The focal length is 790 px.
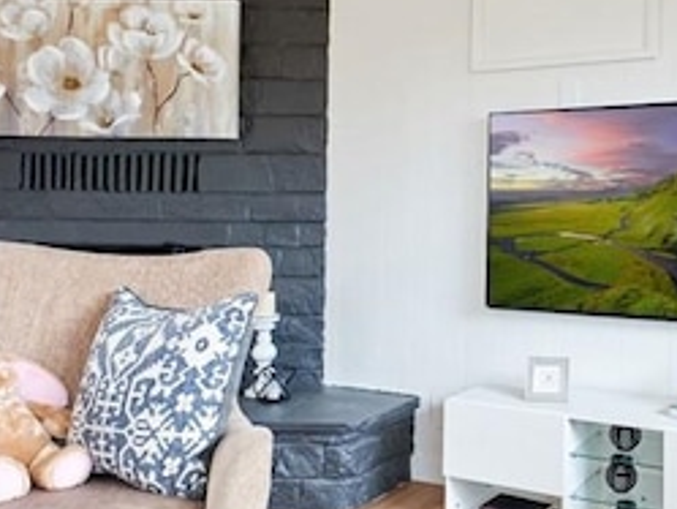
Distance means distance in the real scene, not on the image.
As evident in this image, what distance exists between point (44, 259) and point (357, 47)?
1.45 m

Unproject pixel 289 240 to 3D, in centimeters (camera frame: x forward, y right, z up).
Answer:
(318, -16, 6)

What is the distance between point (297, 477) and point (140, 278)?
1.04m

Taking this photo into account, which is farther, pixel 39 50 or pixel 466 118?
pixel 39 50

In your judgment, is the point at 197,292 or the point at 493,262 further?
the point at 493,262

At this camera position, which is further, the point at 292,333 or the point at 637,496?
the point at 292,333

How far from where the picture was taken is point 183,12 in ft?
10.5

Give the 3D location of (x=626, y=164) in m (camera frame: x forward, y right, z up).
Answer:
(2.34, 0.91, 0.28)

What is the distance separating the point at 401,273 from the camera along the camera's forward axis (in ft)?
9.75

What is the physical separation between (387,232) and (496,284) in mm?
518

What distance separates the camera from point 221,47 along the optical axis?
3181mm

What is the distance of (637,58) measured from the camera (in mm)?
2358

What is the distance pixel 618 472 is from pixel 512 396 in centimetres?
42

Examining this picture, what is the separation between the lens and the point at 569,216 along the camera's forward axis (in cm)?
248

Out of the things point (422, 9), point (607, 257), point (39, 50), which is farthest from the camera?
point (39, 50)

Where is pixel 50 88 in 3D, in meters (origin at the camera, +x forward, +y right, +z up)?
(3.38, -1.06, 0.65)

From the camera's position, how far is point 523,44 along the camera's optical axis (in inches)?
103

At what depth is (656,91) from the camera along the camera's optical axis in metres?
2.32

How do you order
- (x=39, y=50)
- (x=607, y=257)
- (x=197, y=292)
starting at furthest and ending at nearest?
1. (x=39, y=50)
2. (x=607, y=257)
3. (x=197, y=292)

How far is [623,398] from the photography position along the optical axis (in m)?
2.34

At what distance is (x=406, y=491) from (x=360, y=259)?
0.86 meters

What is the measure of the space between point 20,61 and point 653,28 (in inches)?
96.0

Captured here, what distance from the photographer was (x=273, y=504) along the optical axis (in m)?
2.80
